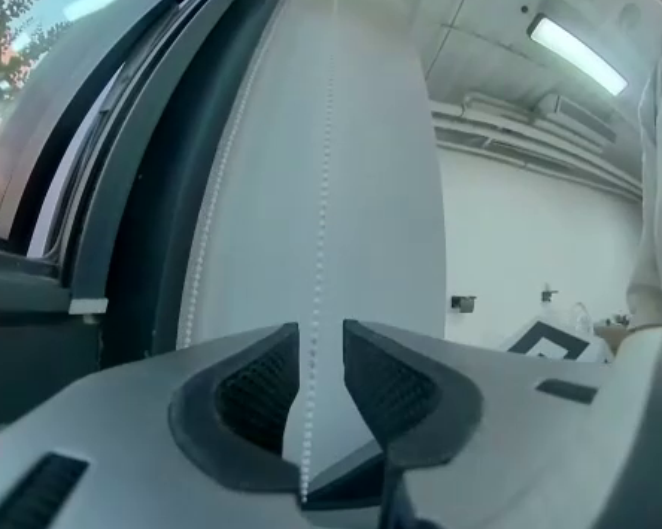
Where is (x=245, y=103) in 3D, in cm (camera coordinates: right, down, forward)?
(-9.5, -17.5, 19.6)

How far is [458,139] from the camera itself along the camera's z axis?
1.735m

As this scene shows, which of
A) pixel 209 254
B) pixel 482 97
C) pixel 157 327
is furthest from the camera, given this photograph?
pixel 482 97

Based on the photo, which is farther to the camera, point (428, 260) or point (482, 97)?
point (482, 97)

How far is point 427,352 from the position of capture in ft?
0.232

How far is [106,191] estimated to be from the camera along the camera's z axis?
104 millimetres

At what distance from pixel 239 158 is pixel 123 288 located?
15.4cm

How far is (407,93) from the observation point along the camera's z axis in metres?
0.208

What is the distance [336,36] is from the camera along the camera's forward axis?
0.209m

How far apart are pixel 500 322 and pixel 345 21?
2.200 metres

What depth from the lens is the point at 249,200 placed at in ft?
0.615

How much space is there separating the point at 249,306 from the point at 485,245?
6.919ft

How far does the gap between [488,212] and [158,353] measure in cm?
232.8

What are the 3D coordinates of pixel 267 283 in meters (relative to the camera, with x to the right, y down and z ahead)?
(-0.052, 0.017, 0.183)

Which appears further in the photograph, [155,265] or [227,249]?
[227,249]

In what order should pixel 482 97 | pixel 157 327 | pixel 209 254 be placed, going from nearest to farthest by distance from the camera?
pixel 157 327
pixel 209 254
pixel 482 97

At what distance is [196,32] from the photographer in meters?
0.123

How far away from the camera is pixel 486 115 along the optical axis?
1.386 metres

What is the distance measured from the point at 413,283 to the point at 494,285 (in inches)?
79.39

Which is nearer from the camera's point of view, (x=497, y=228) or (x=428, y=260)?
(x=428, y=260)

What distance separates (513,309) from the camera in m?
1.703

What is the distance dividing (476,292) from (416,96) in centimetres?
188.7

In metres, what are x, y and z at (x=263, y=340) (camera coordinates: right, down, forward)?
(-0.027, 0.031, 0.089)
